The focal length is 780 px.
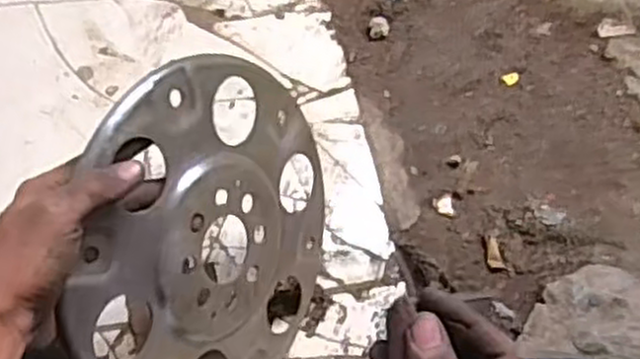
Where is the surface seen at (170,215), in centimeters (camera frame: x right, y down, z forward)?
(-9.8, 2.4, 50.7)

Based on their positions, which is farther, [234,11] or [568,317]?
[234,11]

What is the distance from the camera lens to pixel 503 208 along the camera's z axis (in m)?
0.719

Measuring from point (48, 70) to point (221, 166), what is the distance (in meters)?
0.311

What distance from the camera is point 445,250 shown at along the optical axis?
69.8 centimetres

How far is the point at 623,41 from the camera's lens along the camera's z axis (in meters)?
0.810

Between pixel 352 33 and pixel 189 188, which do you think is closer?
pixel 189 188

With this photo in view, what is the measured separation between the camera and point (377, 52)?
793 millimetres

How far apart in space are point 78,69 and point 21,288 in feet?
1.331

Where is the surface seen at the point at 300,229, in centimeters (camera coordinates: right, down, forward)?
(-1.6, 4.1, 63.6)

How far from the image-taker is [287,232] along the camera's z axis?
61.8 centimetres

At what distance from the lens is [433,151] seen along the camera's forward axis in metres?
0.742

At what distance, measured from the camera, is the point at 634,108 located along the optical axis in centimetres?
76.9

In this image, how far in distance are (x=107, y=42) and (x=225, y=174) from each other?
0.307m

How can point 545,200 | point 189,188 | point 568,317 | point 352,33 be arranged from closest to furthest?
point 189,188, point 568,317, point 545,200, point 352,33

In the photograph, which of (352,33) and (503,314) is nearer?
(503,314)

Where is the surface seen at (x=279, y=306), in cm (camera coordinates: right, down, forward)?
(-3.6, 11.0, 66.9)

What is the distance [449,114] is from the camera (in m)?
0.763

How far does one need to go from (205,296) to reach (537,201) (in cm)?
34.1

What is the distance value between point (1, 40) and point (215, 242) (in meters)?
0.310

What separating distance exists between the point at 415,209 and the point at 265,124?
0.655 ft

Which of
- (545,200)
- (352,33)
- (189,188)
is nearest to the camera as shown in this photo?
(189,188)

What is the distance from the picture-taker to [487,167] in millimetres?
740
